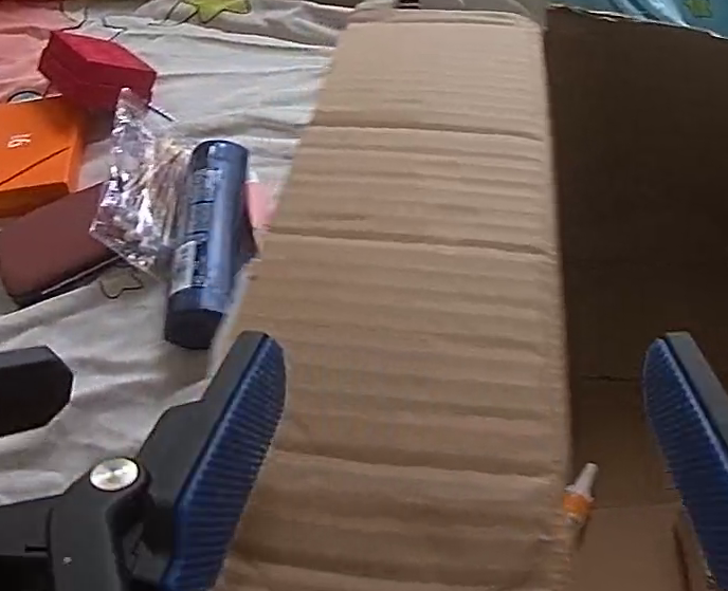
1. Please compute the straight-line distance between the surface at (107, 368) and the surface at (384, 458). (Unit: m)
0.229 meters
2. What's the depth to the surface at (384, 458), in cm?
13.9 centimeters
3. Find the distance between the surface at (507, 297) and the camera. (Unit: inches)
6.4 inches
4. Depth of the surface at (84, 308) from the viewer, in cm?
34.6 centimeters
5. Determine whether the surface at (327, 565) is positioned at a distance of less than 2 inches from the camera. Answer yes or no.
no
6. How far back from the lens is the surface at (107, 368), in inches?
12.7 inches
